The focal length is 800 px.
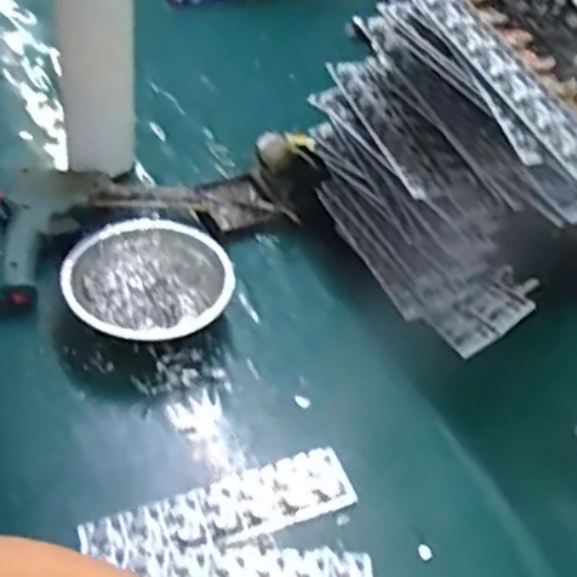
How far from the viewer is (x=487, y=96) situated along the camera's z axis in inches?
20.23

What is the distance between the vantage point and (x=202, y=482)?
531mm

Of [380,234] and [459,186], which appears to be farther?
[380,234]

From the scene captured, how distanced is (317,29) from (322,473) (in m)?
0.651

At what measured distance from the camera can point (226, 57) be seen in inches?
36.94

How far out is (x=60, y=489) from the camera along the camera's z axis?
51.5 cm

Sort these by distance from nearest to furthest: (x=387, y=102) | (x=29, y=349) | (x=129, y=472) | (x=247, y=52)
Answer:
1. (x=129, y=472)
2. (x=29, y=349)
3. (x=387, y=102)
4. (x=247, y=52)

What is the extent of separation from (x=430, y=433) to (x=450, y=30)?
279 mm

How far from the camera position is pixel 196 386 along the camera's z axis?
1.947 feet

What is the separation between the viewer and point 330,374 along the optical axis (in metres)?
0.613

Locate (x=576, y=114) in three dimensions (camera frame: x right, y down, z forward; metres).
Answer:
(0.184, -0.111, 0.515)

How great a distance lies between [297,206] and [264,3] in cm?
43.3

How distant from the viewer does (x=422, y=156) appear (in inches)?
24.02

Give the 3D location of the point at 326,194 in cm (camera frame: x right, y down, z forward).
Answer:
(3.4, -8.5, 72.5)

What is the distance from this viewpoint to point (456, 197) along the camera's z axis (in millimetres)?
601

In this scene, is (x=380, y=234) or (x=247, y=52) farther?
(x=247, y=52)

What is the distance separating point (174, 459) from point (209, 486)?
1.25 inches

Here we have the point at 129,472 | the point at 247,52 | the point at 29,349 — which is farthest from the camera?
the point at 247,52

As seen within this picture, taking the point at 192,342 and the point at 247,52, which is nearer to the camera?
the point at 192,342

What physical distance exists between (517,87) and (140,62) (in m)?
0.512

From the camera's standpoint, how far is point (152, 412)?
0.569 meters

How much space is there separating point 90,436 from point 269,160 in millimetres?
292

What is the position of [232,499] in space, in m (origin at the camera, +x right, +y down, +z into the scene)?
(-0.037, 0.137, 0.524)
